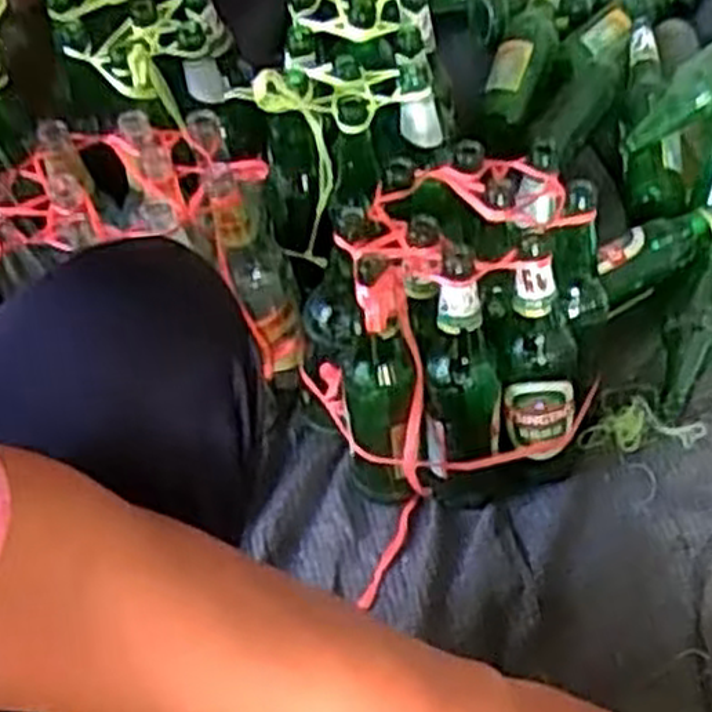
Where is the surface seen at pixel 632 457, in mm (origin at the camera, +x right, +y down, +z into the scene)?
(269, 100, 969)

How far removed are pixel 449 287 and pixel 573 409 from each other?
18.1 cm

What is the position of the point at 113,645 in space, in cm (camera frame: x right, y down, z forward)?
(-9.2, 11.1, 39.0)

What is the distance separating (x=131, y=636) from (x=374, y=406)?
505 mm

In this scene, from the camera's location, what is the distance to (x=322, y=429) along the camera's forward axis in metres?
0.99

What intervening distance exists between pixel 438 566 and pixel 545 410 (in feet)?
0.55

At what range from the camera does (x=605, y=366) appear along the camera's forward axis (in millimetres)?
1056

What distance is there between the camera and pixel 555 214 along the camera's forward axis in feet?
2.77

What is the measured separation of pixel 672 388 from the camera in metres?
0.98

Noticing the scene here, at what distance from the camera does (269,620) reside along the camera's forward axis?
1.404 feet

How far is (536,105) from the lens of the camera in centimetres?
121.7

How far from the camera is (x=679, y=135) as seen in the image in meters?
1.15

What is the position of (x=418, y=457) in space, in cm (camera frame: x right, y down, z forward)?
(5.8, 9.3, 91.2)

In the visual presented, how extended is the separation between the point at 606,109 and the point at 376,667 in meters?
0.92

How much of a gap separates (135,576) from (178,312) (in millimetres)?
135

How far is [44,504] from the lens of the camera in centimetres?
38.1

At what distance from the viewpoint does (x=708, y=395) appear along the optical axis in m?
1.00
